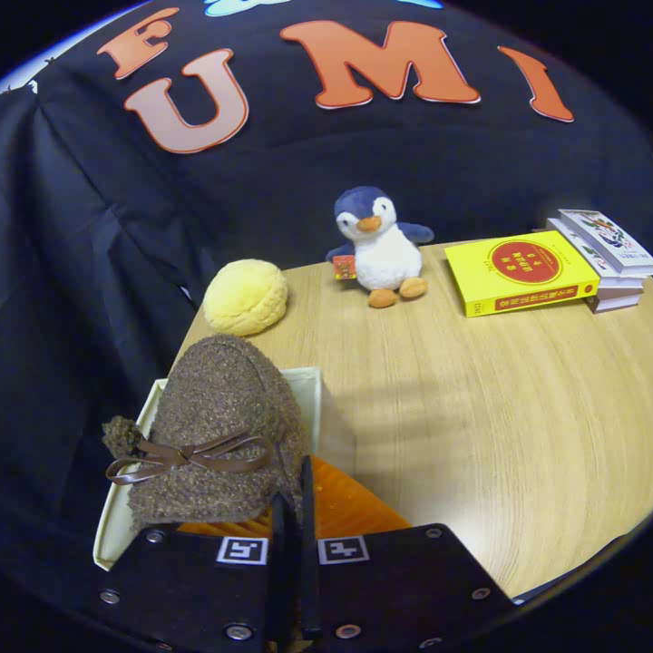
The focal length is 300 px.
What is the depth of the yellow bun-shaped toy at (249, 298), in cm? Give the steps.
Physical size ~ 14.6 cm
Edge pixels: (206, 291), (286, 304)
Apparent size = sqrt((286 - 206)**2 + (304 - 291)**2) = 81 px
Distance from the camera = focal length * physical size / apparent size = 300 * 14.6 / 81 = 54.1 cm
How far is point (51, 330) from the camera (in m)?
0.56
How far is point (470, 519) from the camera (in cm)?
22.9
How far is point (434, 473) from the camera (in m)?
0.28
